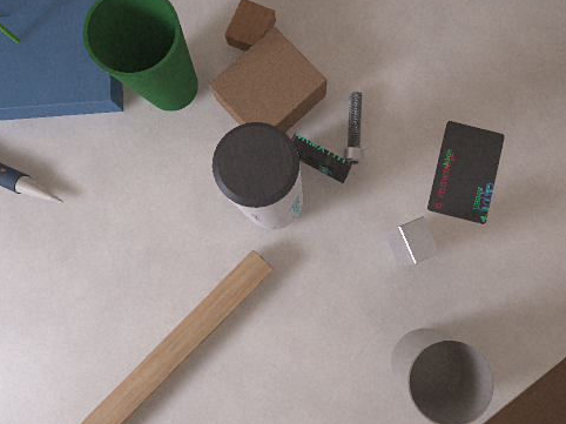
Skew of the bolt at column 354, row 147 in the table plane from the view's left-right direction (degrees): 87
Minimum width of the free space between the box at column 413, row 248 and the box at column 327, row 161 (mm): 59
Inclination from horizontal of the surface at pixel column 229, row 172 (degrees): 0
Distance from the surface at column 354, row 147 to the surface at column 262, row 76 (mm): 98
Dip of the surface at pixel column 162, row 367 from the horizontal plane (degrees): 0
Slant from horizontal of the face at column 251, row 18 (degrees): 0
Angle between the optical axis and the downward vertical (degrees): 9
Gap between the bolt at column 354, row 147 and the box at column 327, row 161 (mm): 4
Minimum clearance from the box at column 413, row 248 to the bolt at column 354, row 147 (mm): 66
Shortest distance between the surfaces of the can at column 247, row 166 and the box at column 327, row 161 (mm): 17
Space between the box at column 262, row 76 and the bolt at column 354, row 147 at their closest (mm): 21
